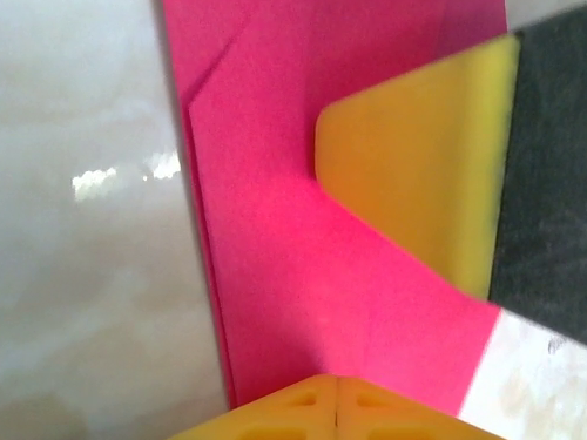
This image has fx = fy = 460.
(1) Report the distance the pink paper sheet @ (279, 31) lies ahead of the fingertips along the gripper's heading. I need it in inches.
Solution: 0.8 inches
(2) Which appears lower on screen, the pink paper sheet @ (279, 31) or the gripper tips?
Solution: The gripper tips
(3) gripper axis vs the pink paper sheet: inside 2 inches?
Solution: Nope
